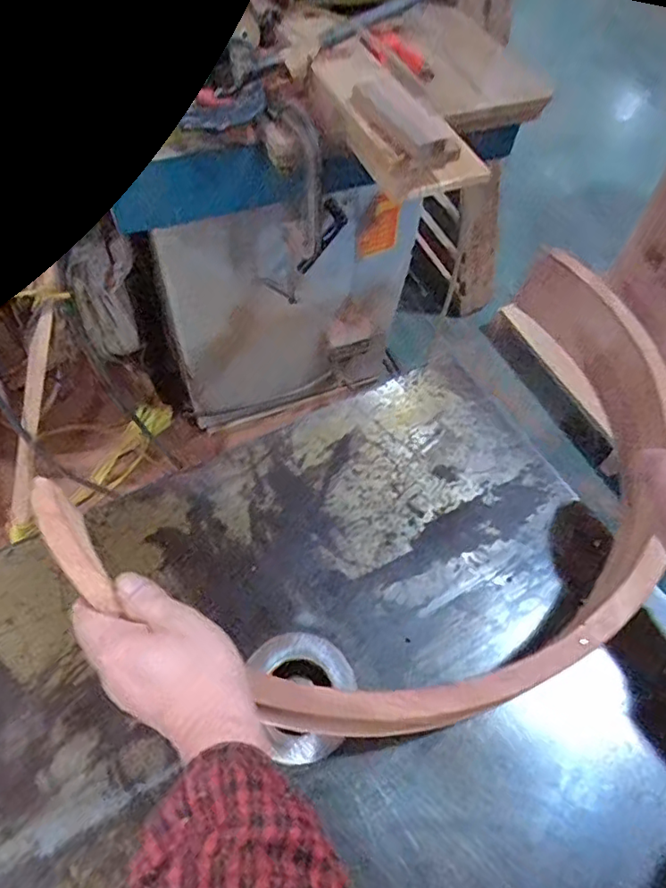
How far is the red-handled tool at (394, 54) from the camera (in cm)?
80.9
